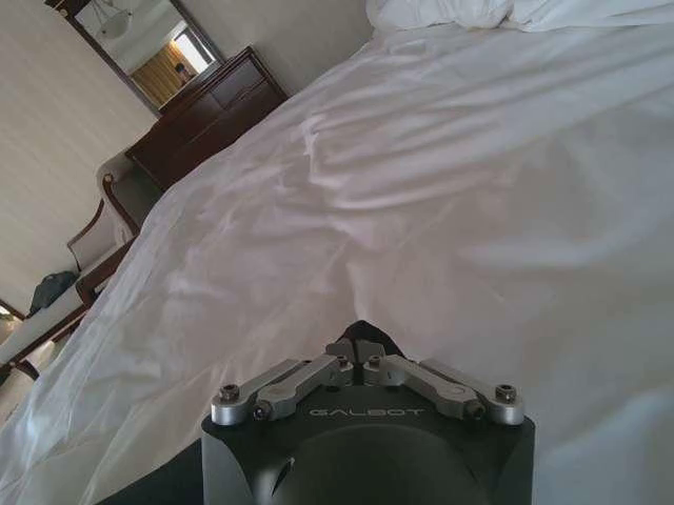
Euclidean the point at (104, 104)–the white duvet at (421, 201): 352.1 cm.
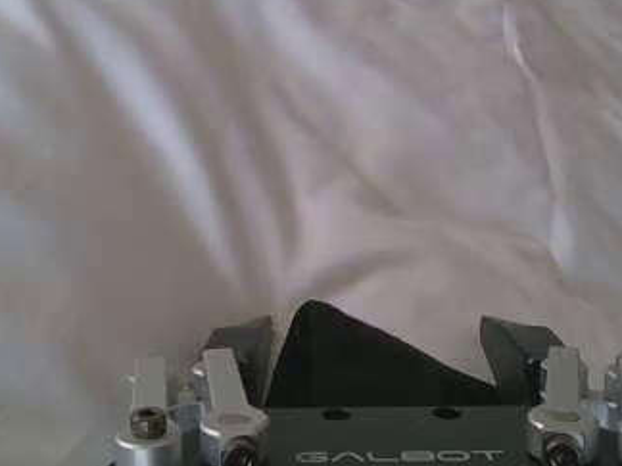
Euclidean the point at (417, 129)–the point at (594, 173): 11.1 cm.
